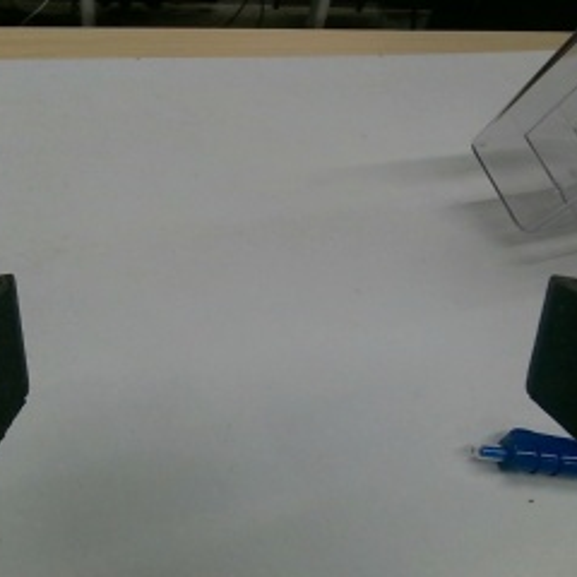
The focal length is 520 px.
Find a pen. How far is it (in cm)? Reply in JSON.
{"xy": [544, 460], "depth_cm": 18.6}
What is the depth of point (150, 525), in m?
0.159
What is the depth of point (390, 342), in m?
0.223
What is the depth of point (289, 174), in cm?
29.4
